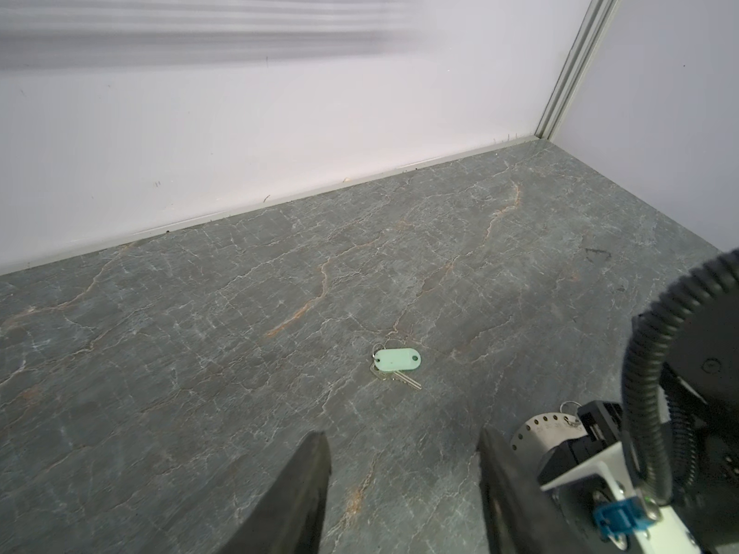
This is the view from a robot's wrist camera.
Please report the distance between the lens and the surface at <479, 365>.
325 mm
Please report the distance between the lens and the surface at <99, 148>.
371 mm
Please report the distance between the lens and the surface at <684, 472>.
140 mm
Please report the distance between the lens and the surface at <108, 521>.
239 mm
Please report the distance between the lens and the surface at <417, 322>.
355 mm
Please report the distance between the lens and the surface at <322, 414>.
288 mm
